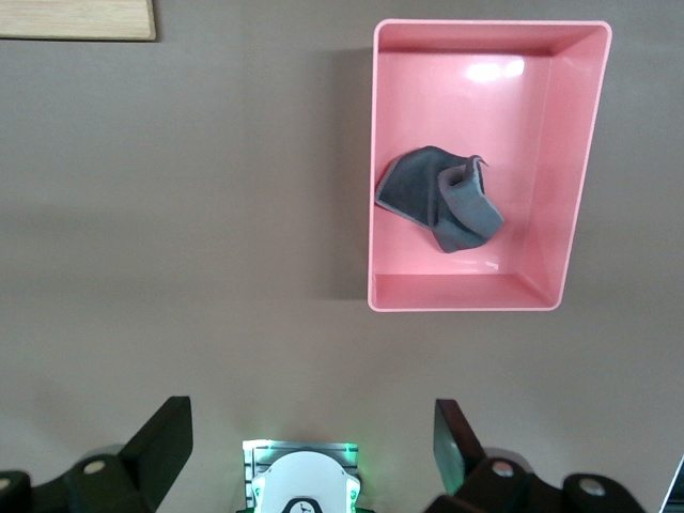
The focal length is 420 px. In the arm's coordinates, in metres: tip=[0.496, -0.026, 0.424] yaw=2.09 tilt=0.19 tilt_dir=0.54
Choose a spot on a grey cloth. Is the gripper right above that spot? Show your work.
Grey cloth: at (431, 186)
Where the gripper would land: (332, 209)
Error right in the image ≈ 0.131 m
Error up in the image ≈ 0.032 m
Image right, in the arm's axes = (cos(yaw), sin(yaw)) = (cos(2.09), sin(2.09)) = (-0.496, 0.868)
Image up, in the arm's axes = (-sin(yaw), cos(yaw)) = (-0.868, -0.496)
Move = error right × image right + error up × image up = 0.131 × (-0.496, 0.868) + 0.032 × (-0.868, -0.496) = (-0.093, 0.098) m
New position = tip + move = (0.496, -0.026) + (-0.093, 0.098) = (0.403, 0.072) m
Length of the move = √((-0.093)² + 0.098²) = 0.135 m
Lined up (within 0.02 m)? 0.135 ≥ 0.02, so no
